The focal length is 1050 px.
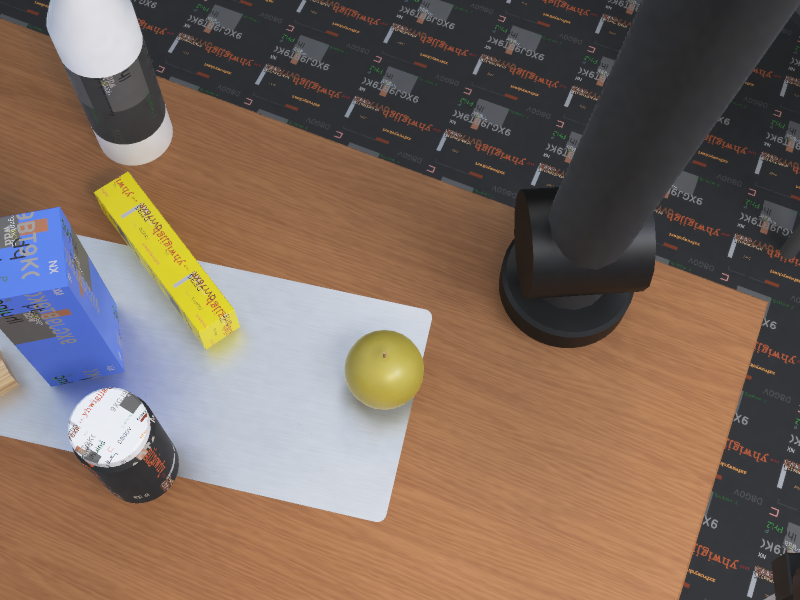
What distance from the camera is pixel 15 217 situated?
2.712 ft

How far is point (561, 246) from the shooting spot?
0.874 metres

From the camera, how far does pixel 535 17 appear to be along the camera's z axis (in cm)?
205.1

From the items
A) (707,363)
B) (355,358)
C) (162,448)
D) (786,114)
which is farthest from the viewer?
(786,114)

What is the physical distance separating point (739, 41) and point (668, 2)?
0.135 feet

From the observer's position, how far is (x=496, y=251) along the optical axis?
3.414 ft

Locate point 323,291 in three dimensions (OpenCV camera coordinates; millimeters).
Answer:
(-74, -8, 1019)

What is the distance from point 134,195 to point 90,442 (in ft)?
0.933

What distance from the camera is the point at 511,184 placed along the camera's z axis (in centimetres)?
189.9

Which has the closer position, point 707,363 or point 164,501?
point 164,501

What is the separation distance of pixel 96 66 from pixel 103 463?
35.0 cm

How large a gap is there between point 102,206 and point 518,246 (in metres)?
0.404

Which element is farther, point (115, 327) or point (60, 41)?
point (115, 327)

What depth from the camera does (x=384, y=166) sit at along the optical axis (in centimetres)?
107.7

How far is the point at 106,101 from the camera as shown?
96.9 cm

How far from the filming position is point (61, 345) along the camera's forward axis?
898mm

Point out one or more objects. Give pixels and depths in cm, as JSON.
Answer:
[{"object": "box", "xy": [56, 300], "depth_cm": 82.2}]

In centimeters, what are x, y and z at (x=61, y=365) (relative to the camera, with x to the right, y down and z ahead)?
(-30.1, 5.8, 93.6)
